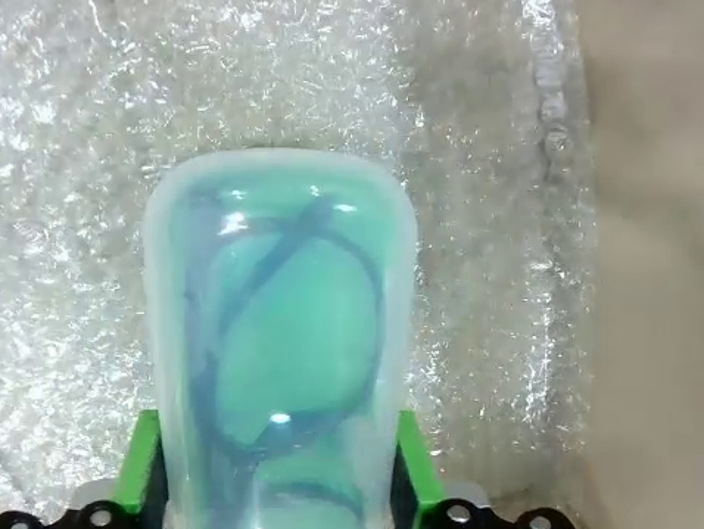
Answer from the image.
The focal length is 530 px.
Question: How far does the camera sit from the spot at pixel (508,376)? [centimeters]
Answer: Its depth is about 17.9 centimeters.

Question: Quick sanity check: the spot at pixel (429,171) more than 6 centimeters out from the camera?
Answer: yes

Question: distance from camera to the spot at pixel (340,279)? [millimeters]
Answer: Somewhere near 124 millimeters.

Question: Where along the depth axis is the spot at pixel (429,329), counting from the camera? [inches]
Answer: Looks like 6.6 inches.

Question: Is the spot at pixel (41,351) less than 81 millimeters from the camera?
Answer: no

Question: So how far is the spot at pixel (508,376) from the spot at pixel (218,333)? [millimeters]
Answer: Roughly 107 millimeters in a straight line.

